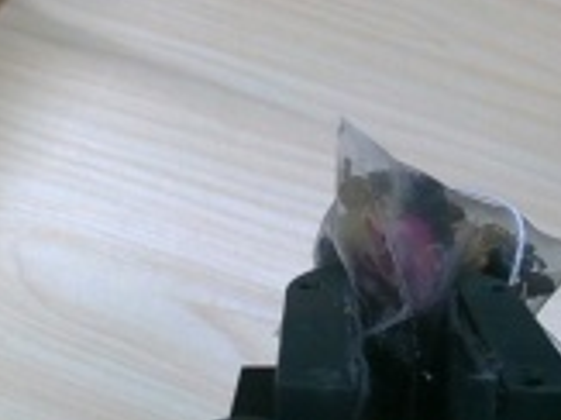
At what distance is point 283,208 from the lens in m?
0.301

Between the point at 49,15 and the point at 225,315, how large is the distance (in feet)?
0.548

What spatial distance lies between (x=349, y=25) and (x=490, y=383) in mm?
302

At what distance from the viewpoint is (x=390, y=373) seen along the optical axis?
94mm

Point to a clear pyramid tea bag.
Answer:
(428, 235)

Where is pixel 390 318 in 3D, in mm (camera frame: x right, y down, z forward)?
(14, 14, 94)

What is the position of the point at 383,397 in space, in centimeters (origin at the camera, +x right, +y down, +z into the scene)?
(1.3, 2.4, 9.5)

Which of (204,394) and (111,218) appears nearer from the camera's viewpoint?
(204,394)

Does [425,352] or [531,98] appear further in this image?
[531,98]

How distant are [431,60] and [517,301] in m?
0.275

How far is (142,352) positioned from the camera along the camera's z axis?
0.265 meters

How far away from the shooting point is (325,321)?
0.289 feet

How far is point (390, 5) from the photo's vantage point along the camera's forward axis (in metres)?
0.368

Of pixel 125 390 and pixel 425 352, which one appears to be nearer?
pixel 425 352

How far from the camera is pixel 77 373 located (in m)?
0.259

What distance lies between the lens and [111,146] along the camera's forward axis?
1.025ft

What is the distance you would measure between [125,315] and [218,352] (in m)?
0.037

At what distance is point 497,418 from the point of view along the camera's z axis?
72mm
